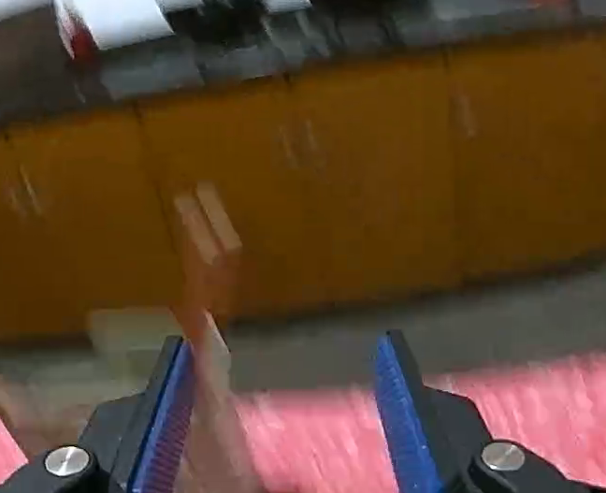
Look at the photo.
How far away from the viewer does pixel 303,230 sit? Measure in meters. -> Approximately 1.481 m.
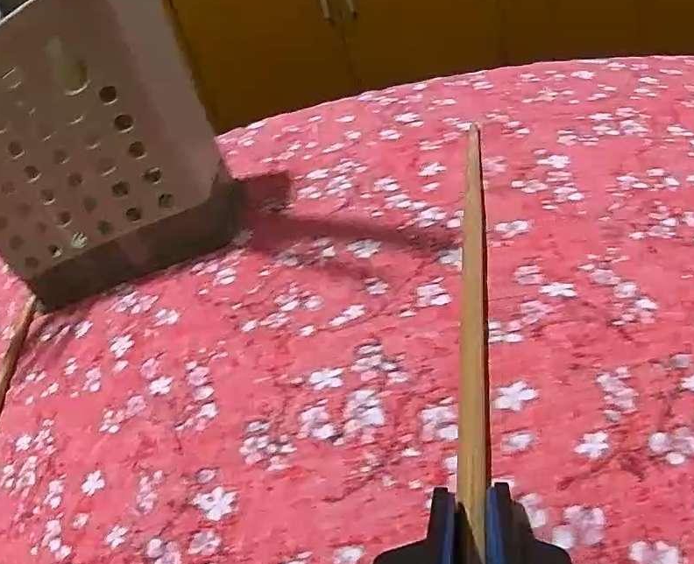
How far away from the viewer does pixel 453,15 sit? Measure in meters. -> Approximately 1.195 m.
